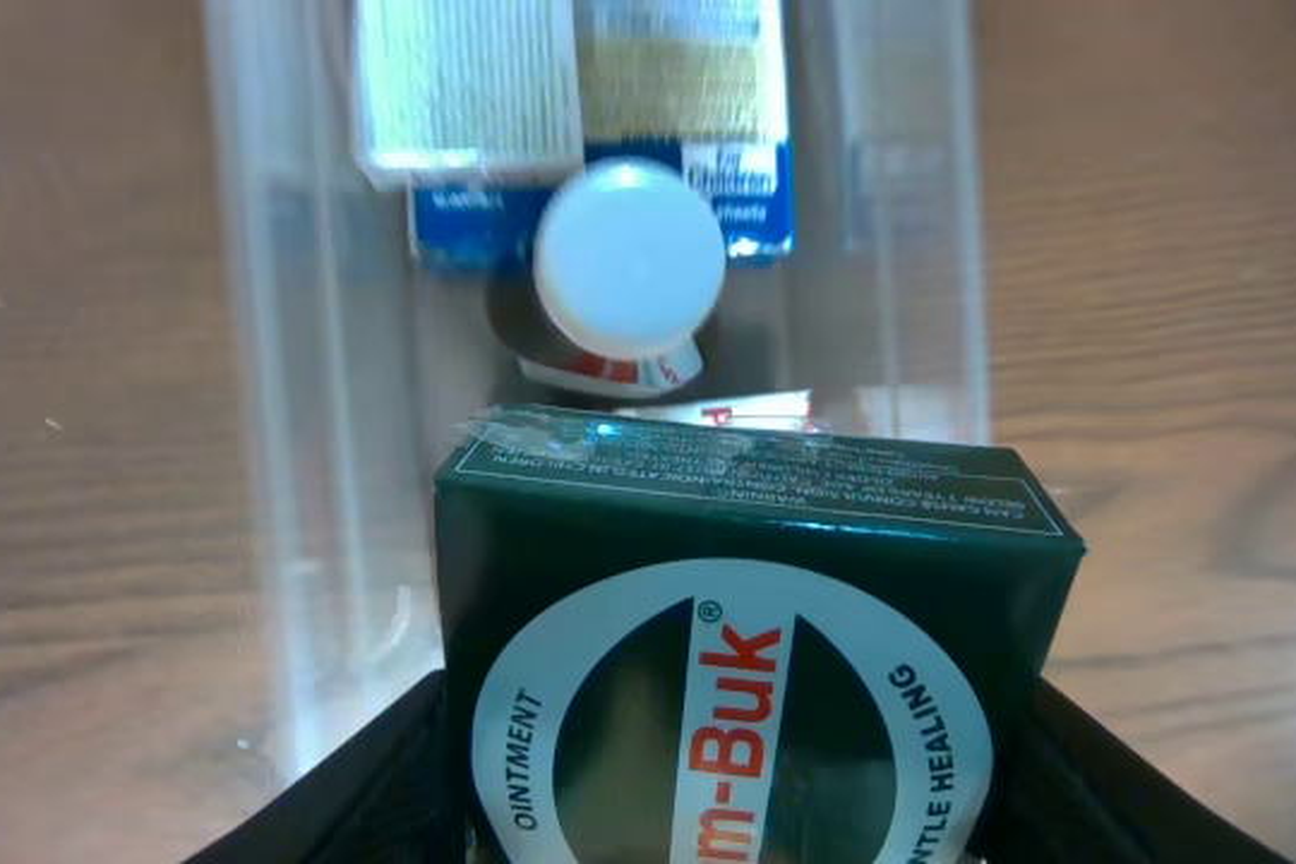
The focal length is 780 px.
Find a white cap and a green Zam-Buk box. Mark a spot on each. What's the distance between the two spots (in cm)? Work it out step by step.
White cap: pixel (632, 241), depth ≈ 12.7 cm
Green Zam-Buk box: pixel (754, 603), depth ≈ 7.0 cm
Offset in the image plane ≈ 4.9 cm
Depth offset = 12.7 − 7.0 = 5.7 cm
Total distance = √(offset in the image plane² + depth offset²) = √(4.9² + 5.7²) = 7.5 cm
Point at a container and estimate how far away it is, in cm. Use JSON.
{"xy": [375, 361], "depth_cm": 22.4}
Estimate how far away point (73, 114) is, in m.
0.208
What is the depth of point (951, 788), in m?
0.076
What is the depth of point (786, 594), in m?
0.069
